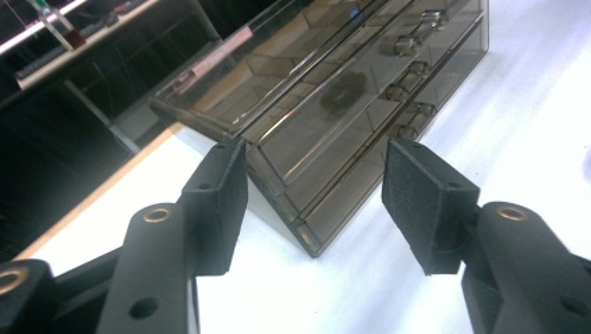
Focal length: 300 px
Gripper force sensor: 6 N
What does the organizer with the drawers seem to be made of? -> It seems to be made of tinted, see-through plastic.
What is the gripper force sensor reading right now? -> 6 N
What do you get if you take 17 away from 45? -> 28
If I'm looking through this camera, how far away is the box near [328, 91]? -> The camera sees the box near [328, 91] at a depth of 0.157 meters.
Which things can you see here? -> I can see two black gripper fingers, a tinted drawer organizer, a white tabletop and some blurry items in the background.
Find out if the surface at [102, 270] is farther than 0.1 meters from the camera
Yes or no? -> No.
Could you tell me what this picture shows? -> A robot gripper's two black fingers point toward a see-through smoky organizer with drawers on a white tabletop, with a dark area behind it.
